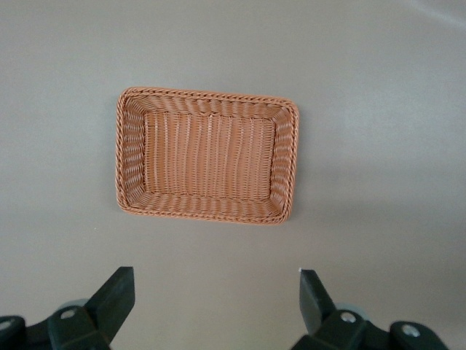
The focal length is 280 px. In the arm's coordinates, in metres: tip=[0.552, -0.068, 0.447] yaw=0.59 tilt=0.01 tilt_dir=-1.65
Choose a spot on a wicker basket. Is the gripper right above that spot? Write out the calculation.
Wicker basket: pixel (202, 154)
Where the gripper would land: (231, 188)
Gap right in the picture ≈ -0.059 m
Gap up in the picture ≈ 0.072 m
Picture right, in the arm's axes = (cos(yaw), sin(yaw)) = (cos(0.59), sin(0.59)) = (0.831, 0.556)
Picture up, in the arm's axes = (-sin(yaw), cos(yaw)) = (-0.556, 0.831)
Move = gap right × picture right + gap up × picture up = -0.059 × (0.831, 0.556) + 0.072 × (-0.556, 0.831) = (-0.089, 0.027) m
Target = tip + move = (0.552, -0.068) + (-0.089, 0.027) = (0.463, -0.041) m
Distance to move = √((-0.089)² + 0.027²) = 0.093 m
Lined up (within 0.02 m)? 0.093 ≥ 0.02, so no
